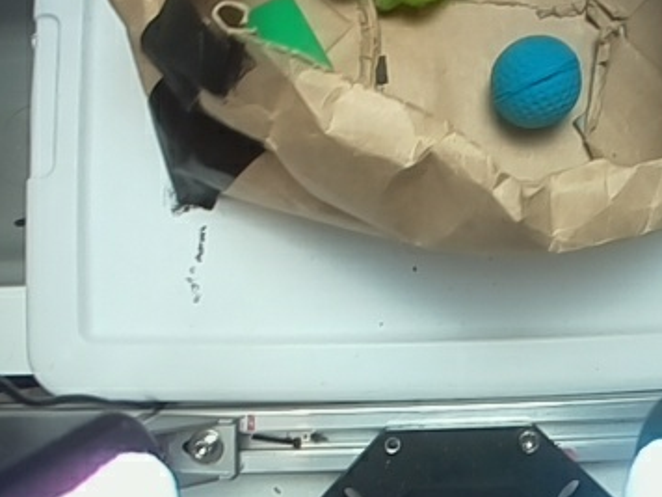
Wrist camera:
(1) Using depth, how far is the spot at (x=532, y=276) from the spot at (x=609, y=419)? I need it in m.
Solution: About 0.075 metres, straight-line.
(2) distance from camera to the spot at (x=391, y=26)? I need it in m.
Solution: Roughly 0.295 metres.
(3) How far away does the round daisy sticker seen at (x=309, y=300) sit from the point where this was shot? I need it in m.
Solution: I can't find the round daisy sticker in this picture.
(4) Estimate the camera's range to the green block seen at (x=291, y=26). I need it in m.
Solution: Close to 0.286 metres.
